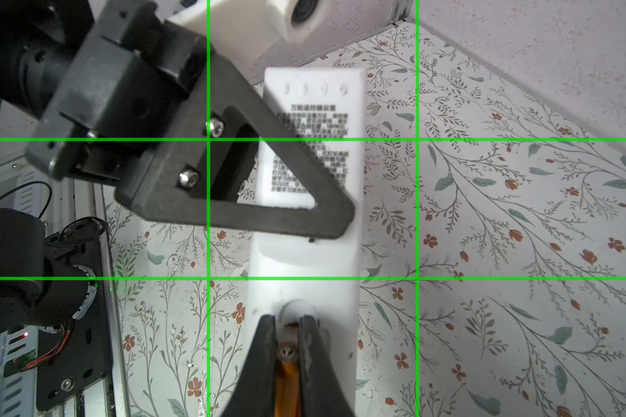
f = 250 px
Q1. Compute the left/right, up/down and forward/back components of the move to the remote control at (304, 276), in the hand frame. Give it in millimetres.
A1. Right: 8 mm / up: 10 mm / forward: 15 mm.

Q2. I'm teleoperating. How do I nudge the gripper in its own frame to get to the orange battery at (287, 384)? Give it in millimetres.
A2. Right: 1 mm / down: 3 mm / back: 16 mm.

